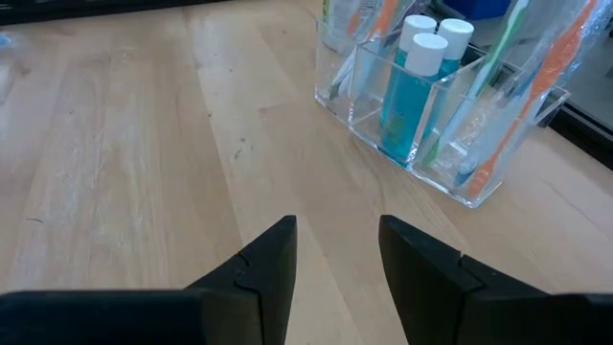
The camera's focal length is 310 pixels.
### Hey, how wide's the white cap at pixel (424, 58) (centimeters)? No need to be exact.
2

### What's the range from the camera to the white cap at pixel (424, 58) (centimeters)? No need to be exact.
20

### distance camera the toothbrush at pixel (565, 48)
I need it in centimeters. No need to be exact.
17

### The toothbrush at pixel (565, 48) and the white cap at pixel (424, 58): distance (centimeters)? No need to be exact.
7

